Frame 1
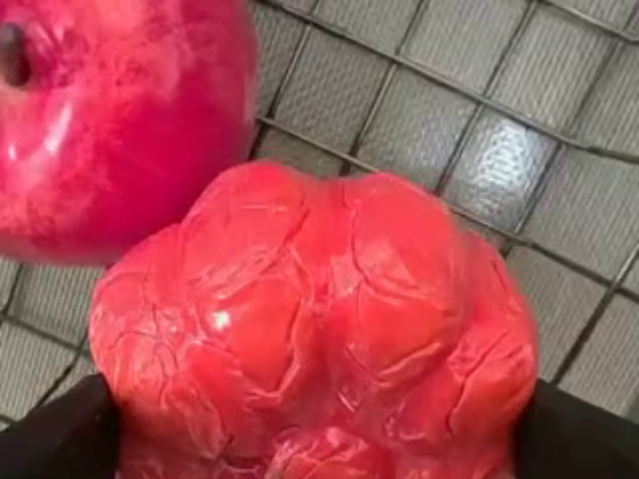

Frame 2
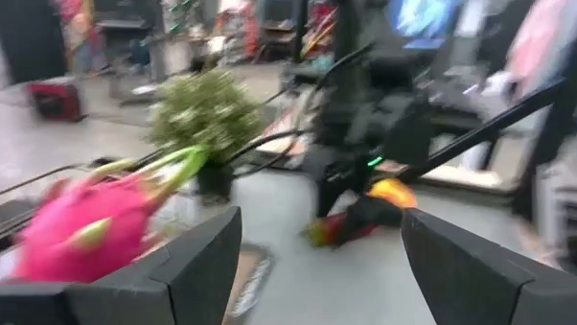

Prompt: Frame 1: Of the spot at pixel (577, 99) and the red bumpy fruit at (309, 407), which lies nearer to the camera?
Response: red bumpy fruit at (309, 407)

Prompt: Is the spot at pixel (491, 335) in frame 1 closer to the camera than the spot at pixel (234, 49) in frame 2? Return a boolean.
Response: True

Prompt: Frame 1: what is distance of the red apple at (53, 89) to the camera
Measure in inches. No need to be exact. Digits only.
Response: 4

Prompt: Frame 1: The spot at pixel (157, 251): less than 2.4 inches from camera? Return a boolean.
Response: False

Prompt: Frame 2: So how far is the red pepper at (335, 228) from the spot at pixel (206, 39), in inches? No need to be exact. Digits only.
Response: 179

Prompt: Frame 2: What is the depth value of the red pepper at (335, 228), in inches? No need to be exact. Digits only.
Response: 18

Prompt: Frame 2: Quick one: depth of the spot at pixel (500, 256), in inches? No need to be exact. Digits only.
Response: 3

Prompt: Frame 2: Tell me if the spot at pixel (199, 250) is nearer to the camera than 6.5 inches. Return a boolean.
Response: True

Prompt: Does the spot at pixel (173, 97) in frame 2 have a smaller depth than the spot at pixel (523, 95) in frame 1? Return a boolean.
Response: False

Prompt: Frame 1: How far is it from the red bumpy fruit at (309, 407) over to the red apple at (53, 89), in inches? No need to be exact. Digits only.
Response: 3

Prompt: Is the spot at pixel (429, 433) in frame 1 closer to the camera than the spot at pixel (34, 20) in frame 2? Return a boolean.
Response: True

